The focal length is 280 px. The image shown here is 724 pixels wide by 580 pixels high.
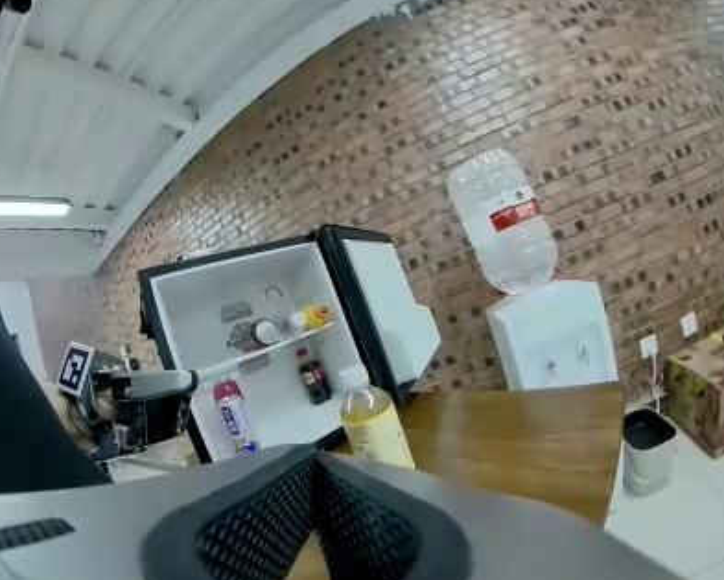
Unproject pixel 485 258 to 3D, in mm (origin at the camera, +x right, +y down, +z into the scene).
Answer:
(421, -108, 923)

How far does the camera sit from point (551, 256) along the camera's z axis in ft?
2.617

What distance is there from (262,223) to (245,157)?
1.576 feet

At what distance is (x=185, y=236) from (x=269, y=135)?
102.0cm

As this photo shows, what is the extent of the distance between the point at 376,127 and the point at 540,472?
4.910 feet

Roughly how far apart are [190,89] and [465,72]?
186.6 cm

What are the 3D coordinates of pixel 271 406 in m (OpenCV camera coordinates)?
(-0.247, 0.324, 0.705)

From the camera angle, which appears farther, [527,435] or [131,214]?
[131,214]

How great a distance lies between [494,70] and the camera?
112.2 cm

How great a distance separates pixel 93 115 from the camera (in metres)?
1.296

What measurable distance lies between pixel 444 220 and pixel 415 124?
503 millimetres

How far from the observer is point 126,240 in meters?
2.232

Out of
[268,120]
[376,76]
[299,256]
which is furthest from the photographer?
[268,120]

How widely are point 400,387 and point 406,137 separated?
1187 mm

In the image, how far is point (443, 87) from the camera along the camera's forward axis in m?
1.212

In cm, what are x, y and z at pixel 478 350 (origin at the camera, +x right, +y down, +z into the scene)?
(54.6, 27.7, 125.1)

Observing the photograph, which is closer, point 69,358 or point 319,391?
point 69,358

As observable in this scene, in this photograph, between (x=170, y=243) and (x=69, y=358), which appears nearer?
(x=69, y=358)

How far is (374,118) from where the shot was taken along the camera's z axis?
4.378ft

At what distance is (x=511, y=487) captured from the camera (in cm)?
30.5

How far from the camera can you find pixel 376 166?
135.4cm

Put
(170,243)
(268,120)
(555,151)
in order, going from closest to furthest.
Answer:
(555,151)
(268,120)
(170,243)

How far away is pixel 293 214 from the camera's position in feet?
5.007
